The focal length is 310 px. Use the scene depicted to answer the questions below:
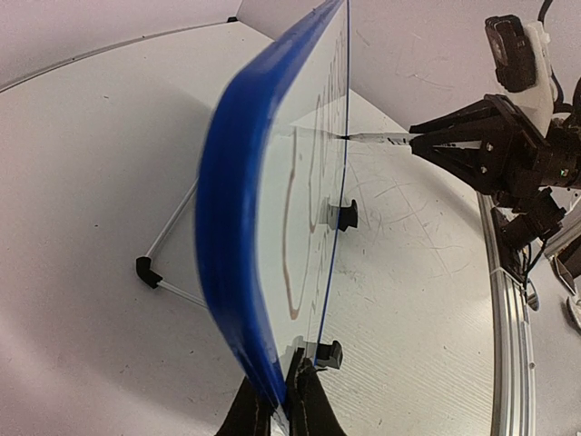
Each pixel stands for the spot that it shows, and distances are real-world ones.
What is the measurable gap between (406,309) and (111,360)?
28.5 cm

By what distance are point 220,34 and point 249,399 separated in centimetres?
63.9

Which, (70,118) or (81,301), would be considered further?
(70,118)

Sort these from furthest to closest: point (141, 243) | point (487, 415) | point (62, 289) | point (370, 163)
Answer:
1. point (370, 163)
2. point (487, 415)
3. point (141, 243)
4. point (62, 289)

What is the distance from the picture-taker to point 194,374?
0.185 metres

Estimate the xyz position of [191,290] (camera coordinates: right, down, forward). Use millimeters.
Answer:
(-69, 59, 223)

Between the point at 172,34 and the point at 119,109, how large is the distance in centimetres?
26.2

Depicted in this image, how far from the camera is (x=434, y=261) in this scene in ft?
1.263

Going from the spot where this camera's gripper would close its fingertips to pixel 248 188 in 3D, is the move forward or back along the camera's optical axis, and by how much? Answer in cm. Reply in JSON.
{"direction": "back", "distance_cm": 5.0}

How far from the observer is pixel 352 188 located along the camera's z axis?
0.399 meters

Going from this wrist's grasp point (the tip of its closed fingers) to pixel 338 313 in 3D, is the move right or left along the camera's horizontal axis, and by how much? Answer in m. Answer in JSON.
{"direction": "right", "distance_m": 0.050}

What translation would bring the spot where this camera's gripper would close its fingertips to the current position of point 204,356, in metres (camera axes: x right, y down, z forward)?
(-0.055, 0.049, 0.103)

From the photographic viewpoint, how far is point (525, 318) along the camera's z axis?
39.5cm

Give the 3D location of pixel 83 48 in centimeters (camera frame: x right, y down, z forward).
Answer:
(-30.3, -24.8, 35.6)

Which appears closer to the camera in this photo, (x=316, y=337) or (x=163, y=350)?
(x=163, y=350)

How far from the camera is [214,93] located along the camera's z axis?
15.80 inches

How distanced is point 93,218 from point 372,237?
0.968ft

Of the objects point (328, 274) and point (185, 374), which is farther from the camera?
point (328, 274)

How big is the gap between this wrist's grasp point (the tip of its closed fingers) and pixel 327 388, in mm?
156

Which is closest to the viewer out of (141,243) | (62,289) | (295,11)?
(62,289)

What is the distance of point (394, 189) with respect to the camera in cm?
44.8

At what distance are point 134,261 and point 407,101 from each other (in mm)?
643

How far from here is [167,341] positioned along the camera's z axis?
0.192 m

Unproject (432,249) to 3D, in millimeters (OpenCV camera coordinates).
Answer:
(211, 52, 400)

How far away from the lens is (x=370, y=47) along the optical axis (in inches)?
23.71

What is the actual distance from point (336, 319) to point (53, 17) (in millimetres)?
495

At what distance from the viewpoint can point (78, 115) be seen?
273 millimetres
